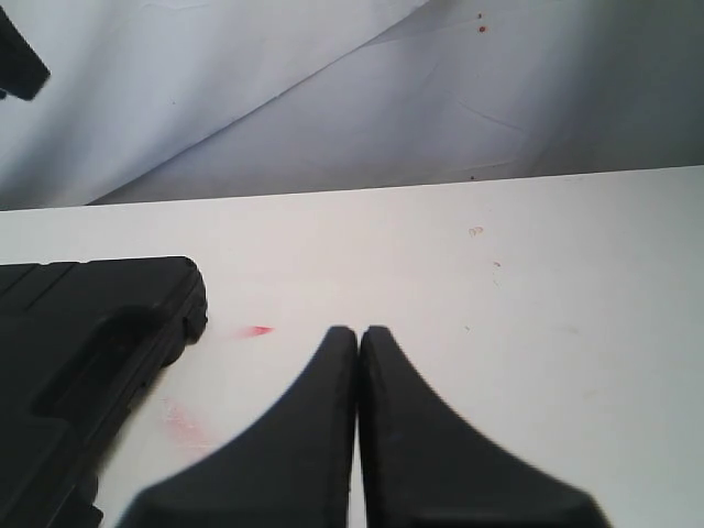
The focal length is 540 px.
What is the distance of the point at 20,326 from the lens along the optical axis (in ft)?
1.35

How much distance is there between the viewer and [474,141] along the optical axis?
94.1 centimetres

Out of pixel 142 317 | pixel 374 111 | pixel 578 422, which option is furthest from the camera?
pixel 374 111

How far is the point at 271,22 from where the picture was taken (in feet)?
2.85

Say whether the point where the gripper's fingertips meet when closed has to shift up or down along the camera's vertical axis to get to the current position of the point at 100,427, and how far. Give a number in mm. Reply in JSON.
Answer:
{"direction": "down", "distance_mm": 81}

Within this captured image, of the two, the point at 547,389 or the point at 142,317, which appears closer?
the point at 547,389

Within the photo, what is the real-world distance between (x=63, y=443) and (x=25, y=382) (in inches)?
2.75

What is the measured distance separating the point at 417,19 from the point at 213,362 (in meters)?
0.64

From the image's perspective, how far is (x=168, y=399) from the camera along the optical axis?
40.5 centimetres

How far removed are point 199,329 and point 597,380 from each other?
313 millimetres

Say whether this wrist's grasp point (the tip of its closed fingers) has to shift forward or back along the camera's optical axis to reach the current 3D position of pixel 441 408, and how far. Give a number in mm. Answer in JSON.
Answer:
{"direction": "back", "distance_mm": 38}

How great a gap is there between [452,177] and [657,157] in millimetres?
342

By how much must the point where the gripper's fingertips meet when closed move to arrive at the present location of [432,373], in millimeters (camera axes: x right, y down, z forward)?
(59, 62, 278)

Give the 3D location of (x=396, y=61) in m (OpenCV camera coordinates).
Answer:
(0.074, -0.294, 0.882)

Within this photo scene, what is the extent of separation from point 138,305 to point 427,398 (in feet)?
1.24

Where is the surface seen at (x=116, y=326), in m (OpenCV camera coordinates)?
(-0.179, 0.064, 0.415)

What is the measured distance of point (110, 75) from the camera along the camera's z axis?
0.93 m

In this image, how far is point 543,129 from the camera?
91.9cm

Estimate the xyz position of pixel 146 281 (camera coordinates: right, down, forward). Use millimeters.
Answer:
(-169, 32, 450)

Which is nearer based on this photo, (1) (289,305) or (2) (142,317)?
(2) (142,317)

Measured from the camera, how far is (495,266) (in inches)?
20.09

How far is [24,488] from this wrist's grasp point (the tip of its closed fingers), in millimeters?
251

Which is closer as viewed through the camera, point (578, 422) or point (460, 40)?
point (578, 422)

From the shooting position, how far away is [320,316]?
0.47 meters

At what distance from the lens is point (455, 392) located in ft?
1.25

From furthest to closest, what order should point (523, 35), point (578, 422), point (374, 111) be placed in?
1. point (374, 111)
2. point (523, 35)
3. point (578, 422)

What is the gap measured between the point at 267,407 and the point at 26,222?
20.42 inches
